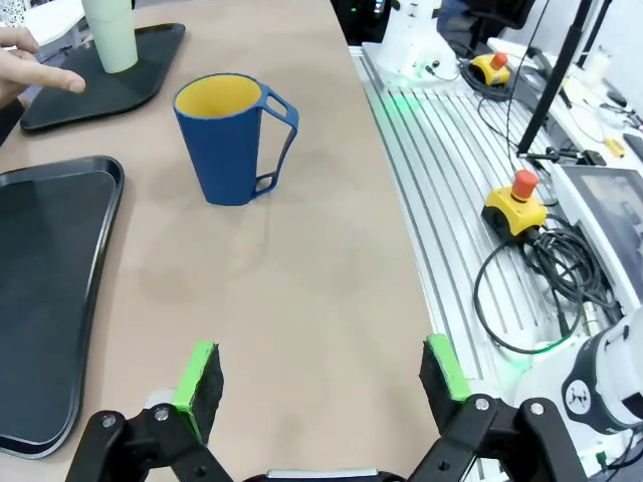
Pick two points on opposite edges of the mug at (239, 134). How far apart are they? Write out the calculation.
Actual size ≈ 10.3 cm
Edge pixels: (189, 152), (299, 113)
Size in pixels = √((299 - 189)² + (152 - 113)²) = 117 px
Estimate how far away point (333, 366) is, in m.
0.277
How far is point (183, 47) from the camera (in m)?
0.571
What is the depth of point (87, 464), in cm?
7.0
